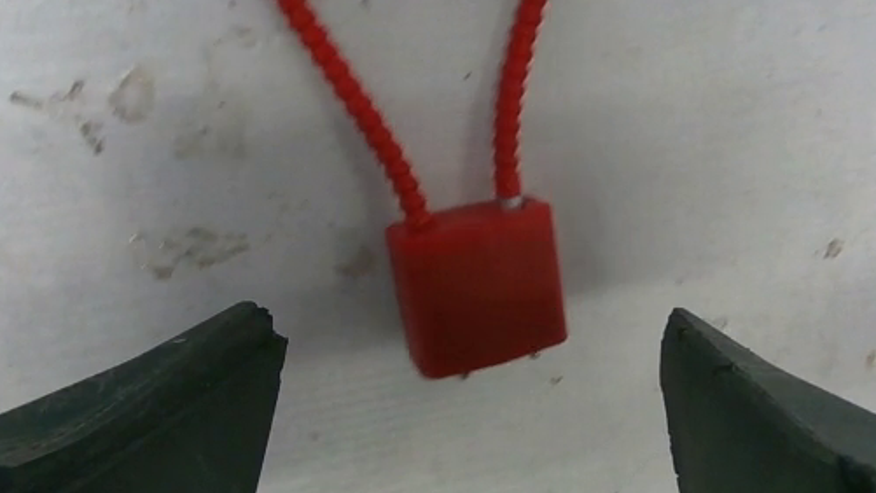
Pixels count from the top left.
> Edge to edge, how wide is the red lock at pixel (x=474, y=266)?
3.3 cm.
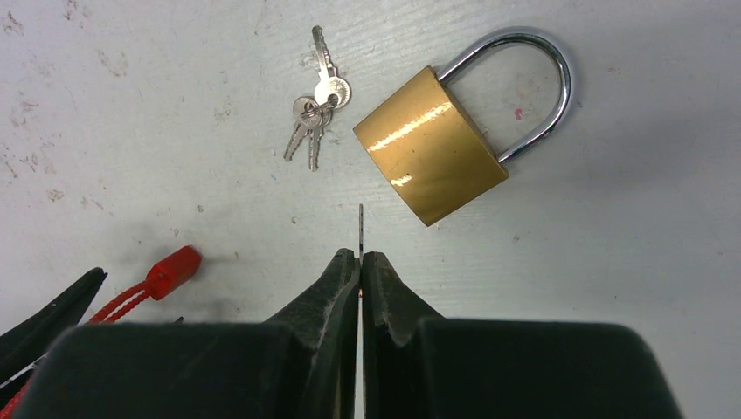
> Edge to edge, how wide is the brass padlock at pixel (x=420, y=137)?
5.5 cm.
